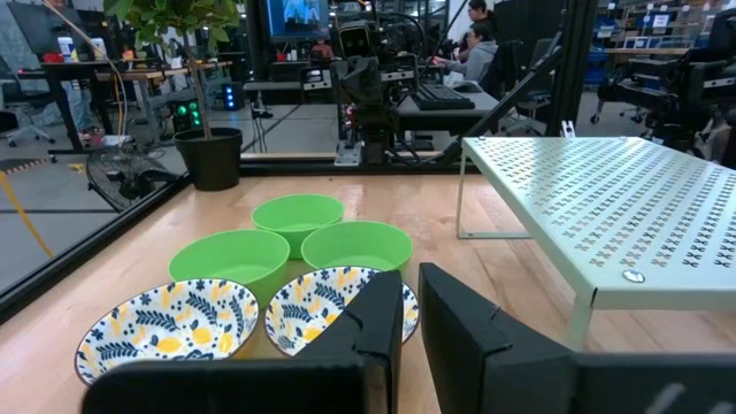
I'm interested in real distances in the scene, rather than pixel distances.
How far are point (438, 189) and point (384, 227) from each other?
28.3 cm

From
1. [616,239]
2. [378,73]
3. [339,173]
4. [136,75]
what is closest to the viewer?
[616,239]

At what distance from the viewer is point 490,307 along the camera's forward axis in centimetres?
7.5

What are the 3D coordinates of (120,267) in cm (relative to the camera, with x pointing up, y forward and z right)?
(-6.9, 45.2, -30.8)

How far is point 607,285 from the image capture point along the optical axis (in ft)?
0.614

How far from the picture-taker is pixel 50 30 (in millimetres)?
3468

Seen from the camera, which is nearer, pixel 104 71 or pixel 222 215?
pixel 222 215

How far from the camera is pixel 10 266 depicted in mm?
2038

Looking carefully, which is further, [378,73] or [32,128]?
[32,128]

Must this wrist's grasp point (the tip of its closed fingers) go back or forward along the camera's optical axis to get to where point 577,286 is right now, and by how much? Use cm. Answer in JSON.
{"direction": "forward", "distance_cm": 8.5}

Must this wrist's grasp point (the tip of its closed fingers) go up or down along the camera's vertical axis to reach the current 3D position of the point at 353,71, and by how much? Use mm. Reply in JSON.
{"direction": "up", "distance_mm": 213}

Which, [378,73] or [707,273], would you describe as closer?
[707,273]

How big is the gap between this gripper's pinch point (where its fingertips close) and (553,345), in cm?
5.3

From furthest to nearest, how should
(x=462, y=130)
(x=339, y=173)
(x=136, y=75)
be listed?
(x=136, y=75) → (x=462, y=130) → (x=339, y=173)

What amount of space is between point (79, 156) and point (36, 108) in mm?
639

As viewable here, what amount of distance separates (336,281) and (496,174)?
0.565 ft

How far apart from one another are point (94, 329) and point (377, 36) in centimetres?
49.4

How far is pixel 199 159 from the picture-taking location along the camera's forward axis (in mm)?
676

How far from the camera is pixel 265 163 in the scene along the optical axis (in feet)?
2.656

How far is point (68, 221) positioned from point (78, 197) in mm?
476

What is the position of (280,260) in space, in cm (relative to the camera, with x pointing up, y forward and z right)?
(-5.4, 40.4, -9.9)

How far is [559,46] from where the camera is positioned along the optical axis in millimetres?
688

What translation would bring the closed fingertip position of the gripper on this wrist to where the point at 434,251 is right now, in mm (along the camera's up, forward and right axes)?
(-33, 373, 71)

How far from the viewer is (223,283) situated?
32.2 cm

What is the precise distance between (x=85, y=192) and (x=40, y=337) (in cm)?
343.9

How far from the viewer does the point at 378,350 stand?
6.0cm

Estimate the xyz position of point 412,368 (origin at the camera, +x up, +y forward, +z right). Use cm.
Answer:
(-13.3, 31.4, 3.5)
